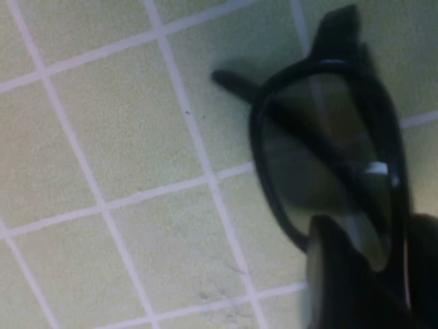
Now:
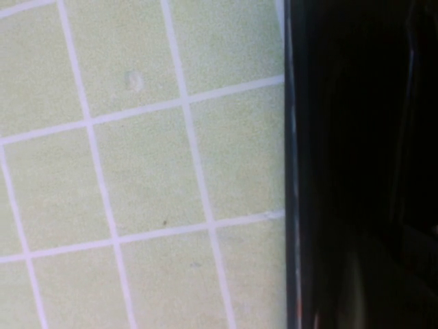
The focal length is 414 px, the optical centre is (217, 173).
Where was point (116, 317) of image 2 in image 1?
out of view
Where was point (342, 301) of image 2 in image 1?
on the gripper
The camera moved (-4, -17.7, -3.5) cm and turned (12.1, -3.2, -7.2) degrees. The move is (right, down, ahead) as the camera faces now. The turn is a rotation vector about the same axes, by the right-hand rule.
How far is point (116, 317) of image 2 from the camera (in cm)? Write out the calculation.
In image 1: out of view, so can't triangulate
Estimated depth ~ 17.3 cm
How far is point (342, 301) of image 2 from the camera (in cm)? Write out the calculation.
In image 1: it moves with the camera, so can't triangulate
Estimated depth ~ 12.6 cm
